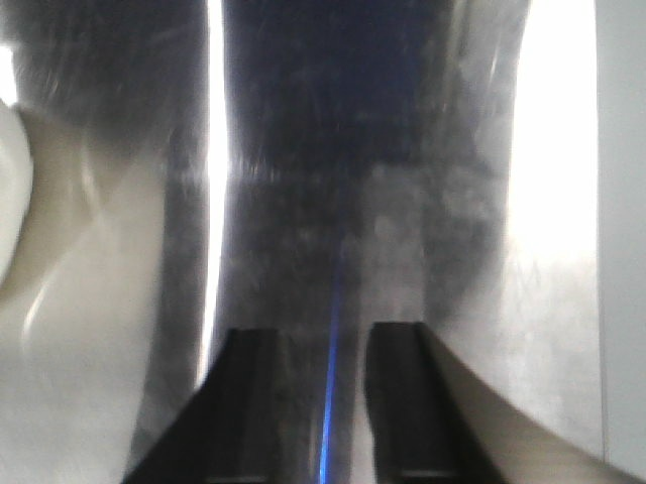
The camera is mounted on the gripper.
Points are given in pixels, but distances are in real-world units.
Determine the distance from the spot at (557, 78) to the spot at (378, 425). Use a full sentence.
In the real scene, the spot at (557, 78) and the spot at (378, 425) are separated by 21.6 cm, point to point.
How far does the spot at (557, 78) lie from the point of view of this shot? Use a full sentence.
The distance from the camera to the spot at (557, 78) is 24.2 cm.
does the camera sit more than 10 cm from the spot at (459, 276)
yes
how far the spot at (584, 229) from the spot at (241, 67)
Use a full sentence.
A string stretched from the spot at (584, 229) to the spot at (241, 67) would measure 18.7 cm.
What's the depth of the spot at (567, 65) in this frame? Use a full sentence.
From the viewpoint of this photo, the spot at (567, 65) is 24.3 cm away.
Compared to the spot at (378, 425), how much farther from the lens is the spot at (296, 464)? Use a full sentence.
The depth of the spot at (296, 464) exceeds that of the spot at (378, 425) by 15.5 cm.
